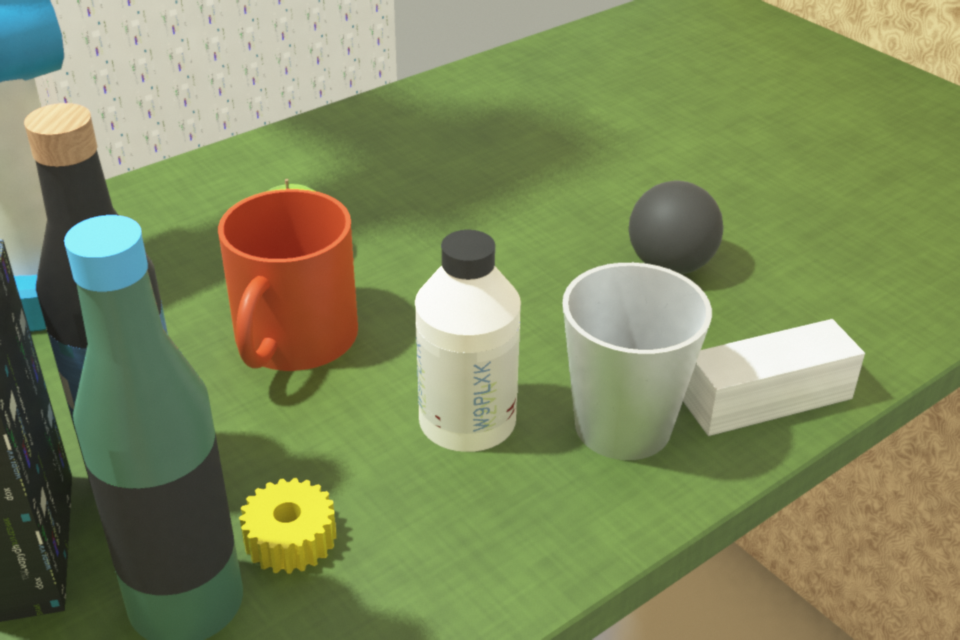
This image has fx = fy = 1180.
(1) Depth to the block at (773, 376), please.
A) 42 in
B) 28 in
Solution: B
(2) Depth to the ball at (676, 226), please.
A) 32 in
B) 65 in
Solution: A
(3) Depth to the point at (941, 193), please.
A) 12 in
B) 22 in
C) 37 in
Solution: C
